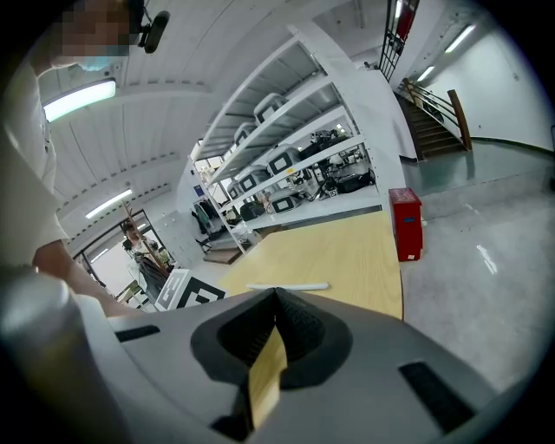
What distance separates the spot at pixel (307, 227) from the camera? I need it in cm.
59.7 cm

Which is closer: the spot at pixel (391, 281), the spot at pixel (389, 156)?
the spot at pixel (391, 281)

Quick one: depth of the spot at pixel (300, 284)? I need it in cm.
29.7 cm

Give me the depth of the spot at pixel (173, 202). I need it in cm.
366.7 cm

